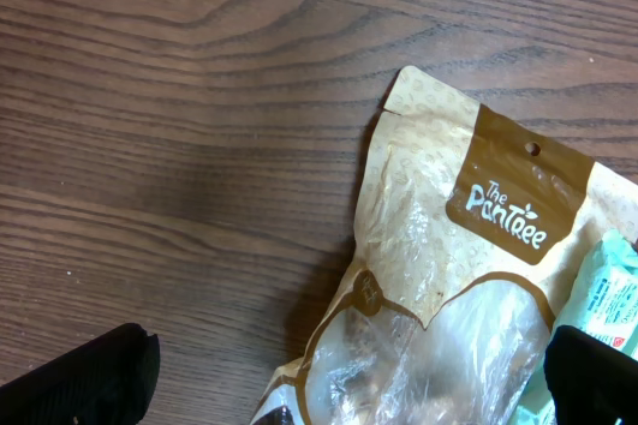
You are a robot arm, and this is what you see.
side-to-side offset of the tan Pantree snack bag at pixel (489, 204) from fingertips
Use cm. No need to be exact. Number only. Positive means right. +7
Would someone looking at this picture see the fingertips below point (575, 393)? no
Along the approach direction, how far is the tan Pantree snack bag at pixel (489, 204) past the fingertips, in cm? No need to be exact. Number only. 9
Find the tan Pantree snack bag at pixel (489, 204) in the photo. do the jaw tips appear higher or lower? lower
